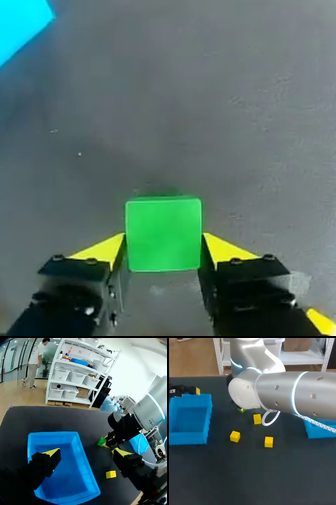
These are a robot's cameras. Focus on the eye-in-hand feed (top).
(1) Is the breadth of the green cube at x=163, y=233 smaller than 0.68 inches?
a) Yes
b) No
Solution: b) No
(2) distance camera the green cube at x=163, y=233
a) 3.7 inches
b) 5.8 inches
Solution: a) 3.7 inches
